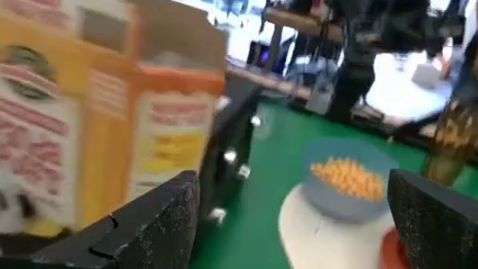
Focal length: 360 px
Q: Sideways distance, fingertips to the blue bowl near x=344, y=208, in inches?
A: Something like 4.2 in to the right.
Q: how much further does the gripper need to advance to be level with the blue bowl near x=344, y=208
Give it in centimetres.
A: 34.4 cm from the fingertips.
